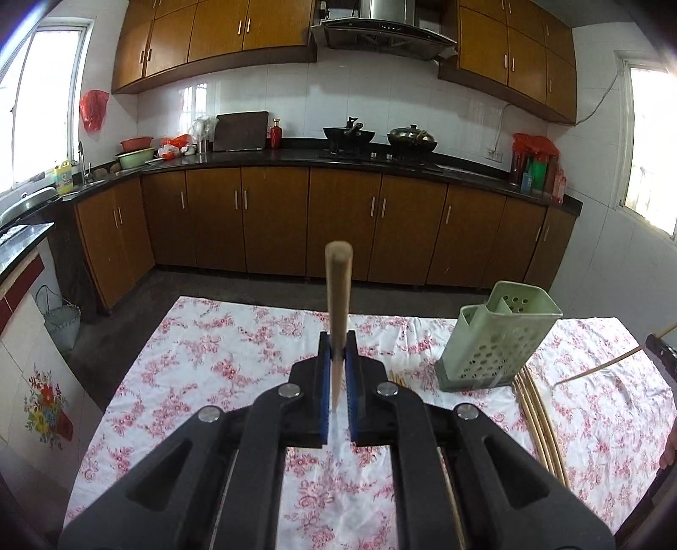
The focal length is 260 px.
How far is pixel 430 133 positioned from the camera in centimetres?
160.5

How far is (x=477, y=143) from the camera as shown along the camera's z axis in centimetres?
159.9

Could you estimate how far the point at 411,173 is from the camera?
1254mm

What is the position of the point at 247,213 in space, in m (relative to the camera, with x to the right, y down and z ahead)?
(-0.505, -0.354, 1.379)

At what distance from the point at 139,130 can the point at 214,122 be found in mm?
886

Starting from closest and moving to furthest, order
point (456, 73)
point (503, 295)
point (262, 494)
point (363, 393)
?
1. point (262, 494)
2. point (363, 393)
3. point (503, 295)
4. point (456, 73)

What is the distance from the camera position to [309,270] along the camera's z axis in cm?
156.3

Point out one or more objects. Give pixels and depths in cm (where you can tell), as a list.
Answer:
- wok (349, 136): 128.6 cm
- floral tablecloth (220, 360): 31.9 cm
- pale green perforated utensil holder (495, 339): 24.9 cm
- wooden chopstick (339, 292)

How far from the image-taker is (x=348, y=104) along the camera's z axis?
153.2 centimetres

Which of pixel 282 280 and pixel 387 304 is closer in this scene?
pixel 387 304

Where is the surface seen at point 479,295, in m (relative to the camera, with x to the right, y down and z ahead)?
(1.008, 0.139, 1.647)

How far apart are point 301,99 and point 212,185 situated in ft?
2.925

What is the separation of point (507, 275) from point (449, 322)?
4.917 feet

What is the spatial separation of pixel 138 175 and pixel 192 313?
4.978 feet

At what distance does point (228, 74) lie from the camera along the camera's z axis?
1.388 metres

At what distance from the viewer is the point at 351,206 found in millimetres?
1356

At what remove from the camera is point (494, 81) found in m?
1.068

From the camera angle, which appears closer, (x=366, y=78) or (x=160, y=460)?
(x=160, y=460)
